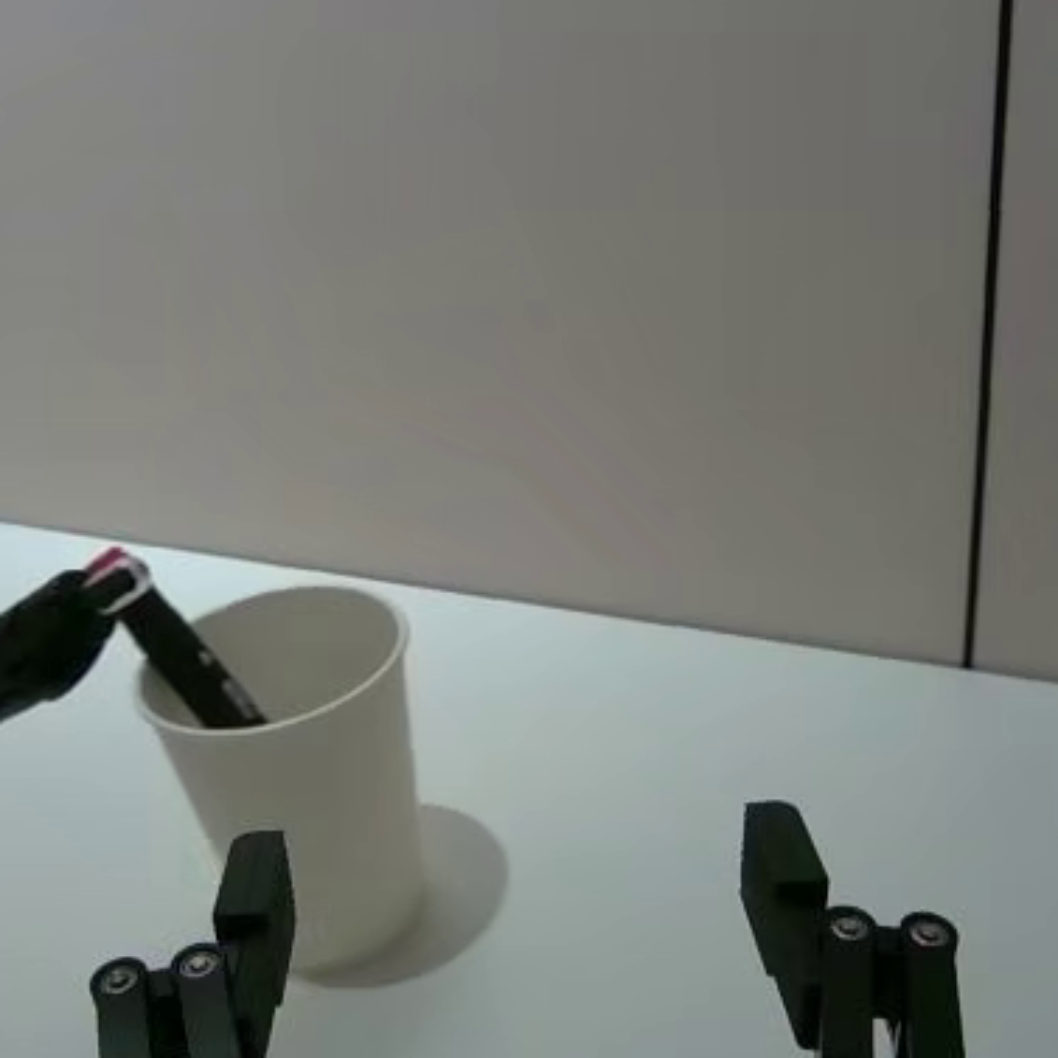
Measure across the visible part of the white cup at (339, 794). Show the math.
Real size ~ 12.9 cm
Opposite edges: (239, 601), (407, 925)
Size in the image = sqrt((407 - 239)**2 + (925 - 601)**2) = 365 px
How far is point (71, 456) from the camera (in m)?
0.730
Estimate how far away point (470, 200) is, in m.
0.508
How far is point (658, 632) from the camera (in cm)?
56.0
